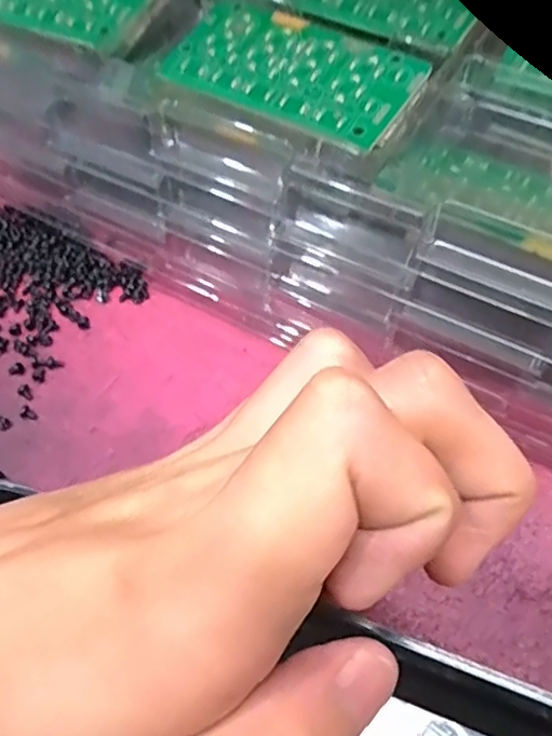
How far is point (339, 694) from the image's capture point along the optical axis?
0.355ft

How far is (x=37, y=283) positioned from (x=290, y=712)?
0.247 meters

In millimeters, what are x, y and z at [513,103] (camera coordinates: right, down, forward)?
(90, -100, 256)

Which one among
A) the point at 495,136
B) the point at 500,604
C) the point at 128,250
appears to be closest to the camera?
the point at 500,604

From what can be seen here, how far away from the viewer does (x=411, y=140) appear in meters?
0.237

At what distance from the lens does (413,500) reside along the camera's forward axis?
0.317ft

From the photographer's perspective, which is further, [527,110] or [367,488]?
[527,110]

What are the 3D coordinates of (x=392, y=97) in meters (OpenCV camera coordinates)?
(0.041, -0.095, 0.236)

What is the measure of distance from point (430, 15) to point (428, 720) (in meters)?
0.261

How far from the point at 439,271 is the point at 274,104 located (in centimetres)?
8.9

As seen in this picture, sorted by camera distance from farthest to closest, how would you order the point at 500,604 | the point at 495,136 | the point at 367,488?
the point at 495,136
the point at 500,604
the point at 367,488

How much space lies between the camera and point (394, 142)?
0.234 m

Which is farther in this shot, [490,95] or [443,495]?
[490,95]

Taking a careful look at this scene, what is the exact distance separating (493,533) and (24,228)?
27.4 centimetres

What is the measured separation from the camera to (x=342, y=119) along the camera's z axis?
23.5 centimetres

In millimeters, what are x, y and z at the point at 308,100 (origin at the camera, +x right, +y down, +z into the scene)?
(12, -96, 241)

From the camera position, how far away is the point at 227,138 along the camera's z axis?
0.240 meters

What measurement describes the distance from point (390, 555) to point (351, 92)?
189 mm

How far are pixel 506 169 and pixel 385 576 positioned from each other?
0.620 ft

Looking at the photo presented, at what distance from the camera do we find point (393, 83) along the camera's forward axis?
0.239 metres

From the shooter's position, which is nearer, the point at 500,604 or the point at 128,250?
the point at 500,604

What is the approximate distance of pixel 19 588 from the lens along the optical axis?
116 mm

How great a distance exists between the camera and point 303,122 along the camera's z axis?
0.237 metres
